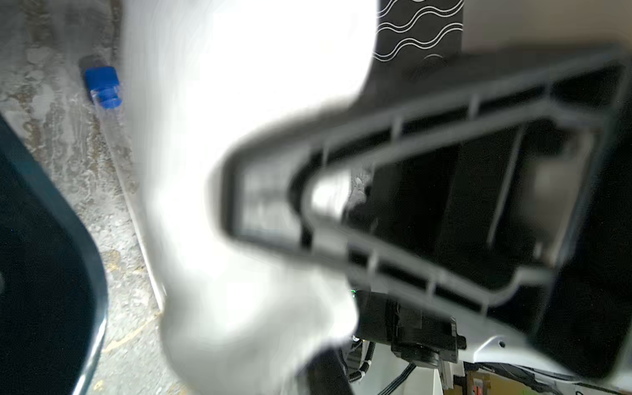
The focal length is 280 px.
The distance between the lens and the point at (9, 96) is 115 mm.
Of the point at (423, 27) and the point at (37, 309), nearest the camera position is the point at (37, 309).
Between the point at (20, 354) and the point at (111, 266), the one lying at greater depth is the point at (111, 266).
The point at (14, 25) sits 115 mm from the camera.
